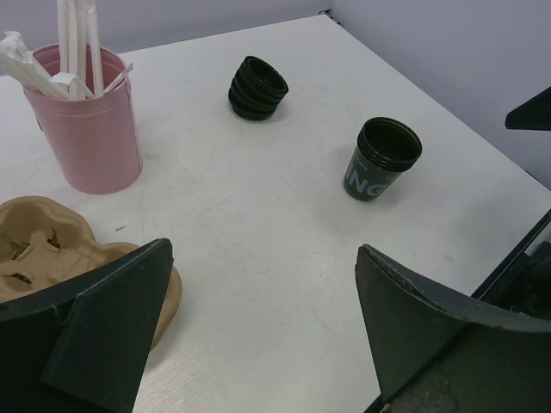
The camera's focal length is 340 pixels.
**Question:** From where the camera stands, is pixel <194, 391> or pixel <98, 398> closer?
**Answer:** Pixel <98, 398> is nearer the lens.

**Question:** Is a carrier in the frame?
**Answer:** Yes

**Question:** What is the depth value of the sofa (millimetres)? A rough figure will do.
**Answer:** I can't spot any sofa.

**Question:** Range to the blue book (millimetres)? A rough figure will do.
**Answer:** I don't see the blue book anywhere in the frame.

